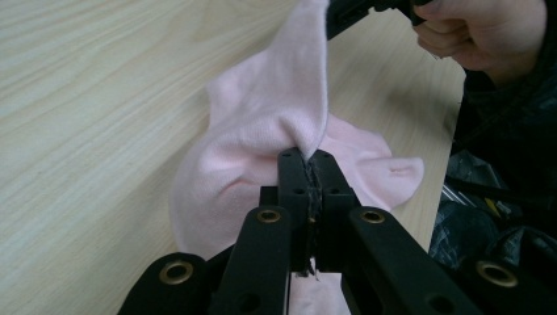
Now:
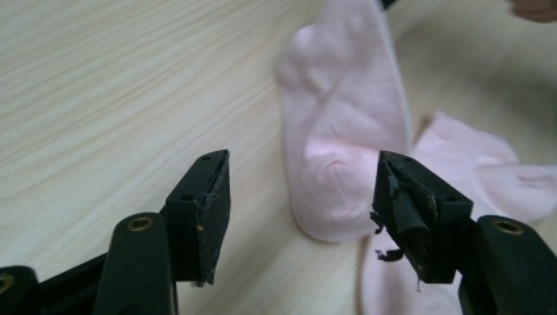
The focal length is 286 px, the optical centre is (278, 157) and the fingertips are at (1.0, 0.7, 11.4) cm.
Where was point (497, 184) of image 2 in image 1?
[373, 175]
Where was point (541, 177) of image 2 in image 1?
[406, 168]
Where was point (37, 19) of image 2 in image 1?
out of view
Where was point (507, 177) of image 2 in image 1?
[382, 169]
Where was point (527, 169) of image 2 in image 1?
[396, 162]
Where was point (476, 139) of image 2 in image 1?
[359, 137]
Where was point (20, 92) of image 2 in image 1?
out of view
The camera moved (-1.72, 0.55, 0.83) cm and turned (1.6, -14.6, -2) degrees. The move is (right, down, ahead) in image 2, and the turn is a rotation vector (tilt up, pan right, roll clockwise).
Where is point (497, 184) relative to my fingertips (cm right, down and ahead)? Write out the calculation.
Same point in image 1: (373, 175)
Lens distortion: small
Corrected for the turn = (373, 175) rotated by (-1.6, 14.6, 2) degrees = (463, 191)
Disparity in x = 463 − 497 = -34 px
Pixels from centre = 463 − 278 = 185 px
Depth = (focal length × move right − pixels from centre × move ahead) / disparity = (286 × (-1.72) − 185 × 0.83) / (-34) = (-491.92 − 153.55) / (-34) = -645.47 / (-34) = 19.0 cm
Right of the camera ≈ 14.7 cm
Down from the camera ≈ 1.8 cm
From the fingertips = (right, down, depth) − fingertips = (14.7, 1.8, 19.0) − (1.0, 0.7, 11.4) = (13.7, 1.1, 7.6) cm
Between the fingers? no
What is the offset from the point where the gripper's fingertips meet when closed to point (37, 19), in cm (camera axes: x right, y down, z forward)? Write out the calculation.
Same point in image 1: out of view, so can't triangulate
Depth ≈ 17.8 cm
Right of the camera ≈ -15.1 cm
Down from the camera ≈ -8.7 cm
From the fingertips = (right, down, depth) − fingertips = (-15.1, -8.7, 17.8) − (1.0, 0.7, 11.4) = (-16.1, -9.4, 6.4) cm
Between the fingers? no
